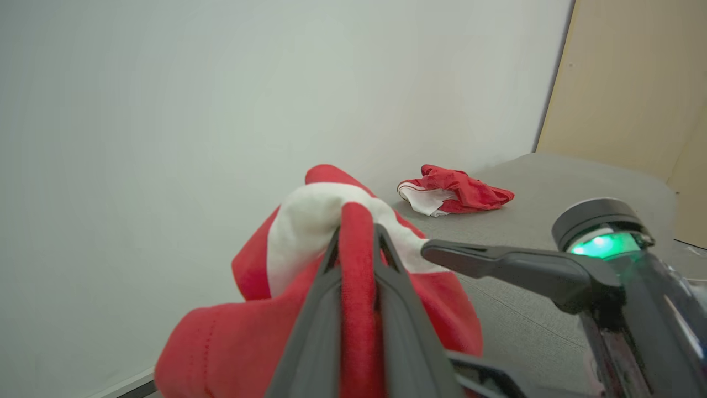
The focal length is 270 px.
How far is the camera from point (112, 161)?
1.383 ft

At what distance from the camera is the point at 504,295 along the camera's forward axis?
0.437 m

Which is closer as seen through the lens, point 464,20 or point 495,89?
point 464,20

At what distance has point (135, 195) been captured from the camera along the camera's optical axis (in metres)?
0.457

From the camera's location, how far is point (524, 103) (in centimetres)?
127.5

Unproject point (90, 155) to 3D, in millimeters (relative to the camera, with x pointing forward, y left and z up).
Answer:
(401, 407, 86)

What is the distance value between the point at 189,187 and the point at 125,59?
22.2 cm

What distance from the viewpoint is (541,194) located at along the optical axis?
0.679 metres

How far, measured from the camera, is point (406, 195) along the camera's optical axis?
0.622 meters

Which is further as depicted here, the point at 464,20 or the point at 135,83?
the point at 464,20

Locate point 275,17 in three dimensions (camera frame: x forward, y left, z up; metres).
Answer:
(0.497, 0.145, 0.363)

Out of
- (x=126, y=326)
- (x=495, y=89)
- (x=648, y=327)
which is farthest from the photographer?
(x=495, y=89)

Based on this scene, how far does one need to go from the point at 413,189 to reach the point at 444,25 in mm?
516

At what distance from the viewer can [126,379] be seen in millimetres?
550

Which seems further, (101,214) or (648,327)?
(101,214)

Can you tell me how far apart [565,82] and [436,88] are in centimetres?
85.6

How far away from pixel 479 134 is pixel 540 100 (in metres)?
0.589

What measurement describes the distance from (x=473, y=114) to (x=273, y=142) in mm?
807

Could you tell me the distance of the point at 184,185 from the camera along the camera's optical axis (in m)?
0.502

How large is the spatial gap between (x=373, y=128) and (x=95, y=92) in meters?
0.571

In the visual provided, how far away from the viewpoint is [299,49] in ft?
1.786

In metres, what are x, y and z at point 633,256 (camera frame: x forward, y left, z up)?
(0.120, -0.132, -0.022)

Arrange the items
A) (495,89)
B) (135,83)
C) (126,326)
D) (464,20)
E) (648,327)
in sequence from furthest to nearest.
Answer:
(495,89) > (464,20) > (126,326) > (135,83) > (648,327)
